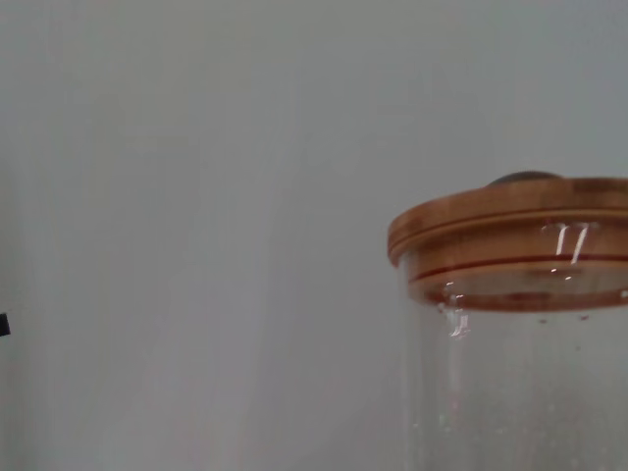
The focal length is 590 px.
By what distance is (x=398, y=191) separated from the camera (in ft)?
1.416

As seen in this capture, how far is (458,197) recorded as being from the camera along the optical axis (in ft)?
0.841

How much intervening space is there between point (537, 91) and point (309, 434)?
28.5 centimetres

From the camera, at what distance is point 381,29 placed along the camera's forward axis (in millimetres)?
460

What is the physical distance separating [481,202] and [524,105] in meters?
0.203

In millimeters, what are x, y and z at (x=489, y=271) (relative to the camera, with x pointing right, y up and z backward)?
(73, -15, -257)

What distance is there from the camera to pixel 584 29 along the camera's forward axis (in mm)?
414

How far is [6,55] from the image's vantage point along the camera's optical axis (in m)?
0.488

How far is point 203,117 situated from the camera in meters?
0.461

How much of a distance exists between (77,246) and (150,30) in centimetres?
18.0

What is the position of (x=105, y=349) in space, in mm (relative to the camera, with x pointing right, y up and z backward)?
(-156, -82, -435)

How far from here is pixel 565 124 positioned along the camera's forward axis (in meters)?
0.409

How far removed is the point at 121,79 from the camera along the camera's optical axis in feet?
1.554

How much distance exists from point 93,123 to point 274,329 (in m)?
0.217

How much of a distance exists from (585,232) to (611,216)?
1.1cm

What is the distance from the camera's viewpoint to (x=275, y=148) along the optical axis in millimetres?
449

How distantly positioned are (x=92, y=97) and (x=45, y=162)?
6.2 centimetres

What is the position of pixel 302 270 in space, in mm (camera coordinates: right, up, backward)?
(-13, -24, -428)
